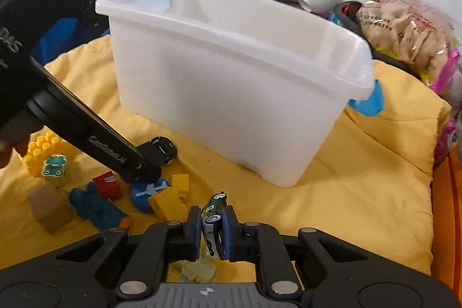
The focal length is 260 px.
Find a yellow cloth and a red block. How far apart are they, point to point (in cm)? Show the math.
Yellow cloth: at (352, 196), depth ≈ 23.6 cm
Red block: at (107, 186), depth ≈ 19.9 cm
Offset in the image plane ≈ 23.1 cm
Depth offset = 23.6 - 19.9 = 3.7 cm
Total distance = √(offset in the image plane² + depth offset²) = √(23.1² + 3.7²) = 23.4 cm
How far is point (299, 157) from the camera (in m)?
0.205
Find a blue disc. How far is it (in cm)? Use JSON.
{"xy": [144, 191], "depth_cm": 20.4}
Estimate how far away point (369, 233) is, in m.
0.207
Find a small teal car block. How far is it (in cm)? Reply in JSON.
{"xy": [54, 166], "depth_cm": 20.3}
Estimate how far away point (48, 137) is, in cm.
21.3
